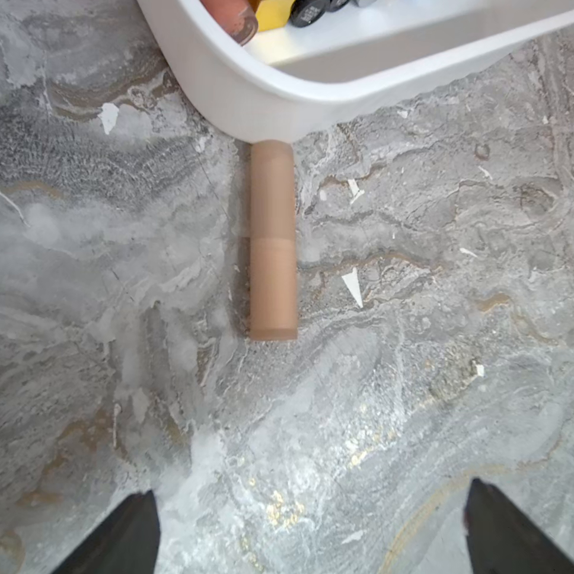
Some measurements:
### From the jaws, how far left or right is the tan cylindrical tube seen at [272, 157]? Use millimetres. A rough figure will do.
17 millimeters to the left.

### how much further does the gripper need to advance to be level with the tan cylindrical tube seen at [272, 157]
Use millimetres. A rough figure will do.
113 millimeters.

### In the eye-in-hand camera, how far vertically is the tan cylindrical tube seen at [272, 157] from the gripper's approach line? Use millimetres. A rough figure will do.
54 millimeters up.

